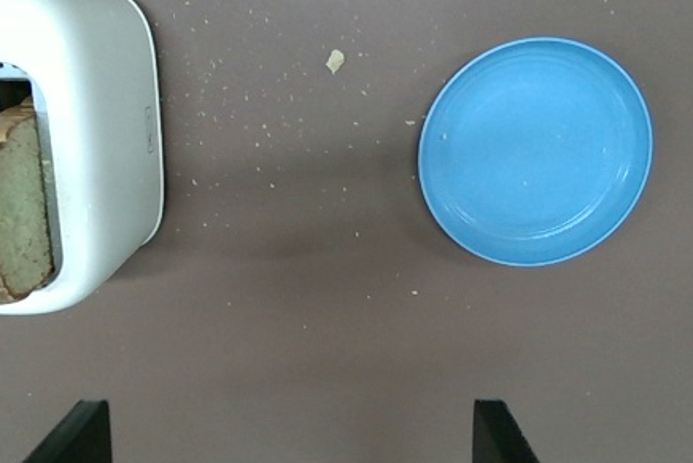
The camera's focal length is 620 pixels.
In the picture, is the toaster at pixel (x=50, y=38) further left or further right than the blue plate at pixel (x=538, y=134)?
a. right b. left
b
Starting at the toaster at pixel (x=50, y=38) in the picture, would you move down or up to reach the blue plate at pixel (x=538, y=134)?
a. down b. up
a
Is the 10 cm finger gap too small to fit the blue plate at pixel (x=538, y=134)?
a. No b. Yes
b
